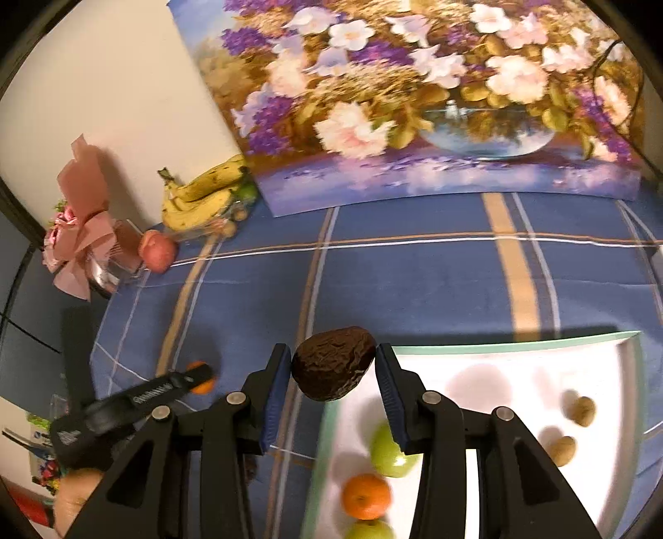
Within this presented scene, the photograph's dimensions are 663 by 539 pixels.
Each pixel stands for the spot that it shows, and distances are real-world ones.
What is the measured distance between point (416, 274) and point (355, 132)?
171 millimetres

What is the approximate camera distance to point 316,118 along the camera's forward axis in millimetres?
245

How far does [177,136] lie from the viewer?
34.5 centimetres

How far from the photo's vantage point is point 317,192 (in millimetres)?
324

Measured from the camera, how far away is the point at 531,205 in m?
0.22

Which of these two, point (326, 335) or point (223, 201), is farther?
point (223, 201)

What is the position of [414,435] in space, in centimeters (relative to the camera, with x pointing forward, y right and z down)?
(6.1, 2.4, 4.3)

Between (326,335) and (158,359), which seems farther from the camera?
(158,359)

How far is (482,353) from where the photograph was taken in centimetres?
16.6

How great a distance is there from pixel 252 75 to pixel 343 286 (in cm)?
27.0

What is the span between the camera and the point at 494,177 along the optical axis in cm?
23.8

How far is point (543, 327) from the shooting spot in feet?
0.53

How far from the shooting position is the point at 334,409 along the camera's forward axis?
0.614 ft

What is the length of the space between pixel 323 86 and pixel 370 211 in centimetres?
16.5

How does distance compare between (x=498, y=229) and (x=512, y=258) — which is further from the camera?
(x=498, y=229)

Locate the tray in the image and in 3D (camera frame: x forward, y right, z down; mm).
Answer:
(518,357), at (162, 155, 60)

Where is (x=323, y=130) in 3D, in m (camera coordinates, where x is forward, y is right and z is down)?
(0.255, -0.007, -0.178)

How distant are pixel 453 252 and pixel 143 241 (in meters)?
0.58
